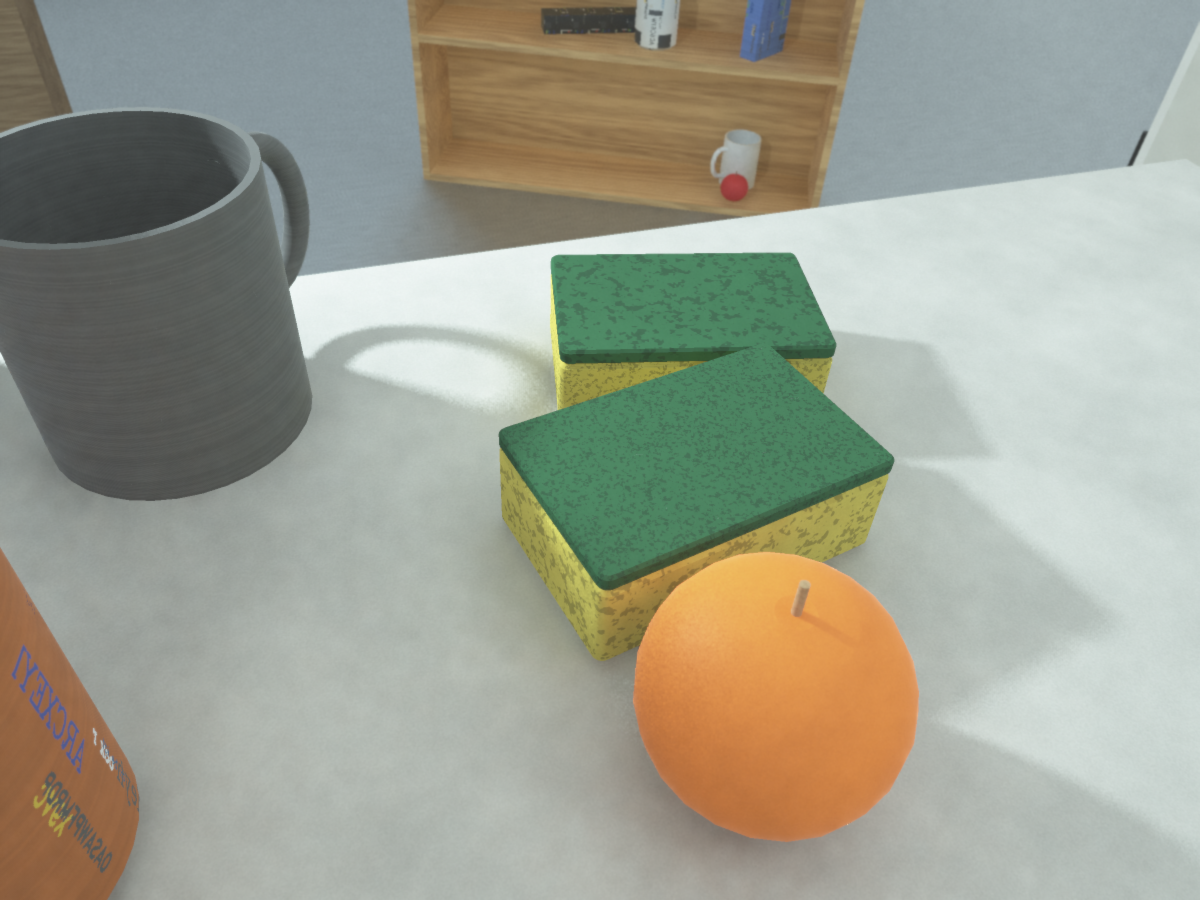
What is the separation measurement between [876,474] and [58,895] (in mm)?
234

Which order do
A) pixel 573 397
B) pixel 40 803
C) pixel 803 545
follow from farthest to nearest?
pixel 573 397 → pixel 803 545 → pixel 40 803

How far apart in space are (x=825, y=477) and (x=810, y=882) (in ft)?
0.364

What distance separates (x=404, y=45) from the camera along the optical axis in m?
2.681

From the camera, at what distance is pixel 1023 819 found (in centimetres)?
24.4

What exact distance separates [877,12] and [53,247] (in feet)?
10.956

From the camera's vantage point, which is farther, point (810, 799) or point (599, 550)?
point (599, 550)

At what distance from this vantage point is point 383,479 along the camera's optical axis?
0.324m

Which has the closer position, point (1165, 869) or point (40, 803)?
point (40, 803)

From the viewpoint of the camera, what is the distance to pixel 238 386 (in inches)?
11.84

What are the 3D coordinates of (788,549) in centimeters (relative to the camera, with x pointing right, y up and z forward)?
(5.8, -3.1, 28.5)

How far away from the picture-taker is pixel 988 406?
0.369 m

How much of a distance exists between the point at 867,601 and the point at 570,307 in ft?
0.558

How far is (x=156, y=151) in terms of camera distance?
1.053 ft

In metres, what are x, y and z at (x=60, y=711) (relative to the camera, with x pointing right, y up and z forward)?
(-0.110, -0.053, 0.189)

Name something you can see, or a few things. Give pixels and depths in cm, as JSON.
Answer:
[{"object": "mug", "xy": [157, 311], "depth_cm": 26.8}]

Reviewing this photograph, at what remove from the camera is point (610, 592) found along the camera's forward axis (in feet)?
0.824

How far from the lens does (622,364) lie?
1.089ft
